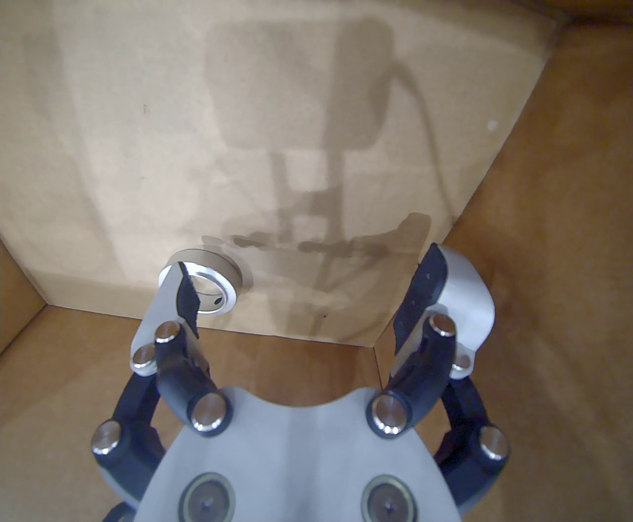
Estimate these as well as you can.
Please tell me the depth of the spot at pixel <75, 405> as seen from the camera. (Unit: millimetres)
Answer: approx. 145 mm
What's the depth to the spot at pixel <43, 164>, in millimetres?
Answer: approx. 115 mm
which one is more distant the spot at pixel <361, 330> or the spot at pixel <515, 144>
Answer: the spot at pixel <361, 330>
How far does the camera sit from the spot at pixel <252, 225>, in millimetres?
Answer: approx. 132 mm
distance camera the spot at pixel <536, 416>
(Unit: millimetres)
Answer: approx. 69 mm
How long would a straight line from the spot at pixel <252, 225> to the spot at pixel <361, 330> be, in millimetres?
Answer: approx. 125 mm
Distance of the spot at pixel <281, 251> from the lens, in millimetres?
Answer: approx. 143 mm
